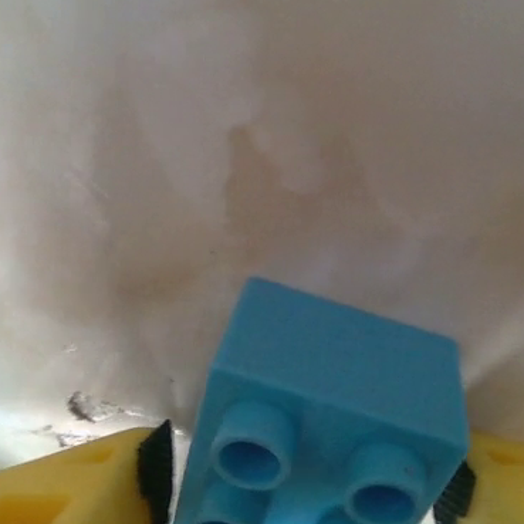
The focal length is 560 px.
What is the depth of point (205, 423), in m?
0.07
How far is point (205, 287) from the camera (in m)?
0.08
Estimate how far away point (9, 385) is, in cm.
9.9
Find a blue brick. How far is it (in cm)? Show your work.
Pixel: (330, 442)
Edges: (197, 423), (441, 491)
Apparent size = sqrt((441 - 197)^2 + (491 - 423)^2) = 253 px
True size: about 3.2 cm
Depth = focal length * true size / apparent size = 560 * 3.2 / 253 = 7.1 cm
